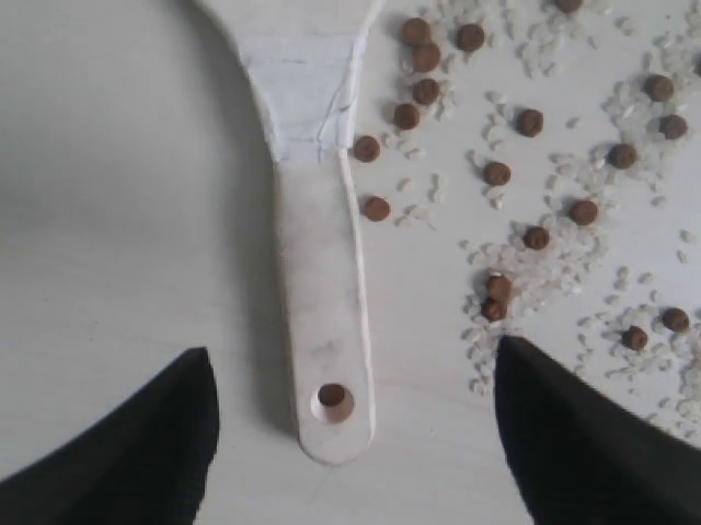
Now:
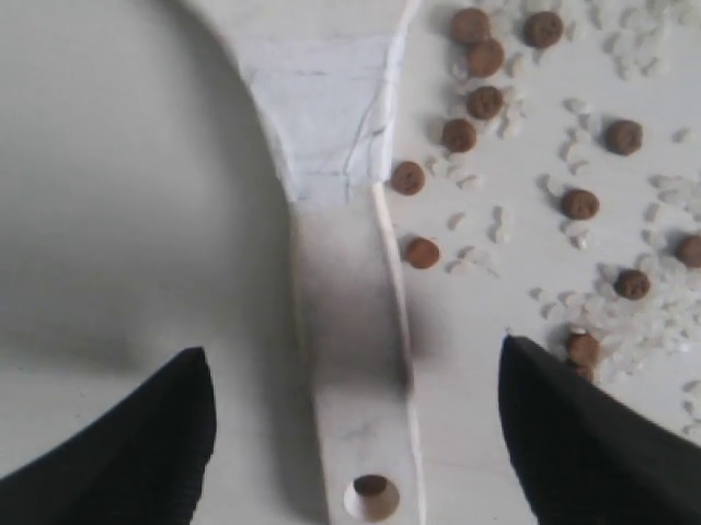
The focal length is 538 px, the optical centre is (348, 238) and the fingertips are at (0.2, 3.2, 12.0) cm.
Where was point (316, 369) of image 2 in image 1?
[292, 295]
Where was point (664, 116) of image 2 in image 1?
[560, 107]
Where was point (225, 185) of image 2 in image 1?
[221, 148]
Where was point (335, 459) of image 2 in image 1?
[304, 371]
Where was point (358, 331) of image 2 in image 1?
[325, 266]
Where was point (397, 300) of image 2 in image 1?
[356, 242]
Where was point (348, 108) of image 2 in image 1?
[322, 89]
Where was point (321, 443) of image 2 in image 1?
[293, 358]
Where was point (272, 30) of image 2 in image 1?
[266, 26]
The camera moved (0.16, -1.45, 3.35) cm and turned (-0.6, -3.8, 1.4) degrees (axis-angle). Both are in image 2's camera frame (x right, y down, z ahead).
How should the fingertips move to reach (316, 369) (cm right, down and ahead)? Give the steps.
Match in image 1: (292, 295)
Lens distortion: small
With the camera's turn undone = (292, 295) rotated by (0.6, 3.8, -1.4) degrees = (329, 290)
Parallax in y = 290 - 369 = -79 px
Pixels from centre = 290 - 238 = 52 px
Depth = (focal length * move down - pixels from centre * move ahead) / parallax = (538 * (-1.45) - 52 * 3.35) / (-79) = (-780.1 - 174.2) / (-79) = -954.3 / (-79) = 12.1 cm
Right of the camera = (x - centre x) * depth / focal length = (316 - 348) * 12.1 / 538 = -0.7 cm
Down from the camera = (y - centre y) * depth / focal length = (369 - 238) * 12.1 / 538 = 2.9 cm
From the fingertips = (right, down, depth) - fingertips = (-0.7, 2.9, 12.1) - (0.2, 3.2, 12.0) = (-0.9, -0.3, 0.1) cm
Would the fingertips close on that exact spot? yes
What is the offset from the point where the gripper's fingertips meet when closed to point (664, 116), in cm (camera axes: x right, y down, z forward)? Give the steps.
Match in image 1: (560, 107)
Lens distortion: small
With the camera's turn undone = (560, 107) rotated by (0.6, 3.8, -1.4) degrees = (600, 91)
Parallax in x = 600 - 664 = -64 px
Pixels from centre = 600 - 348 = 252 px
Depth = (focal length * move right - pixels from centre * move ahead) / parallax = (538 * 0.16 - 252 * 3.35) / (-64) = (86.08 - 844.2) / (-64) = -758.12 / (-64) = 11.8 cm
Right of the camera ~ 6.8 cm
Down from the camera ~ -2.6 cm
From the fingertips = (right, down, depth) - fingertips = (6.8, -2.6, 11.8) - (0.2, 3.2, 12.0) = (6.6, -5.8, -0.2) cm
Would the fingertips close on that exact spot? no
